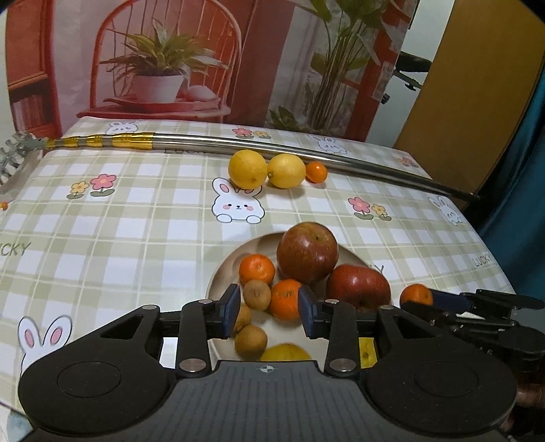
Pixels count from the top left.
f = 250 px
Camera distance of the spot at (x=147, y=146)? 36.9 cm
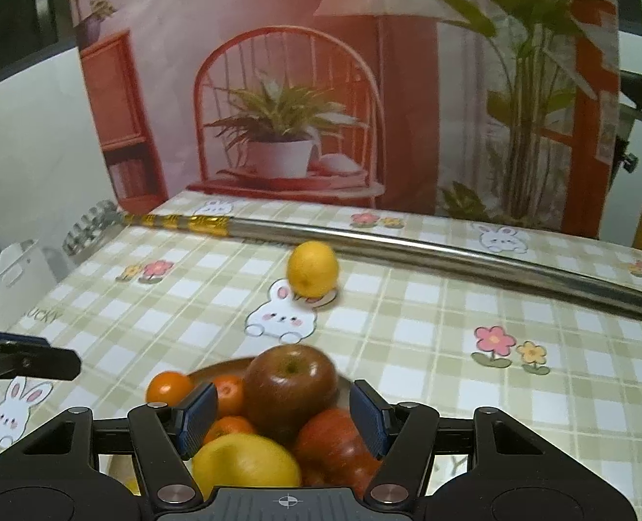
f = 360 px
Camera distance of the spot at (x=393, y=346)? 31.9 cm
